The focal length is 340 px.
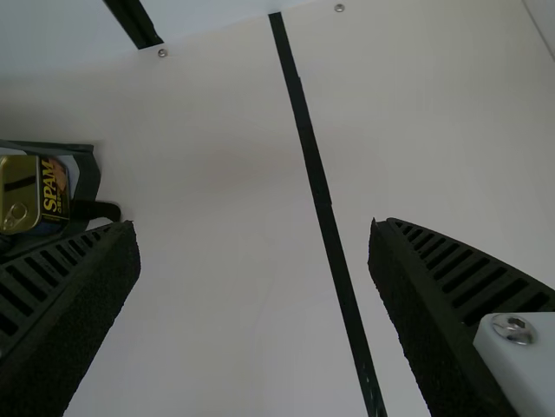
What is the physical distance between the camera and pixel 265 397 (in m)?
0.341

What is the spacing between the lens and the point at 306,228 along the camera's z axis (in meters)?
0.386

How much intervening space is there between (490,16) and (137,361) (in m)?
0.597

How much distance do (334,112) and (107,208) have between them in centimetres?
30.5

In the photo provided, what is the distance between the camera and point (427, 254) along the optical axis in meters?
0.094

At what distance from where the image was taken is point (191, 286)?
383mm

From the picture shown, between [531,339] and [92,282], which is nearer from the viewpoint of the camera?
[531,339]

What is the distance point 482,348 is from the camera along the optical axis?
6.1 centimetres

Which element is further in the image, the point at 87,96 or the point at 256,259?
the point at 87,96

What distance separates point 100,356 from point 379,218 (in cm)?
34.5

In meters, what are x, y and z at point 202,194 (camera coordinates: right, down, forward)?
(-0.092, -0.017, 0.413)

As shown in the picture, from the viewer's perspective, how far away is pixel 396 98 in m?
0.417

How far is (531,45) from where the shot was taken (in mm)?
415

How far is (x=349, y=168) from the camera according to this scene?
0.399 m

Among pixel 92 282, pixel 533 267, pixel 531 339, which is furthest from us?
pixel 533 267

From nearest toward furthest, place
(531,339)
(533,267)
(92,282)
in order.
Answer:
(531,339) < (92,282) < (533,267)

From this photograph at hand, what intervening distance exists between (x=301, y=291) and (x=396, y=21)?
372 mm

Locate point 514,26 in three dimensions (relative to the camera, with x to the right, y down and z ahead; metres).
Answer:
(0.298, -0.228, 0.425)

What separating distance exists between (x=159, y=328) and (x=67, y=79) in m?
0.383

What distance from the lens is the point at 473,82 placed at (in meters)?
0.411

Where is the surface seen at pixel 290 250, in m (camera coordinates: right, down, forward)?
(0.014, 0.047, 0.380)

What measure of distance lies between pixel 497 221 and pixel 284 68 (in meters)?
0.314

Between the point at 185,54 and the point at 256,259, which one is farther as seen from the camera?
the point at 185,54
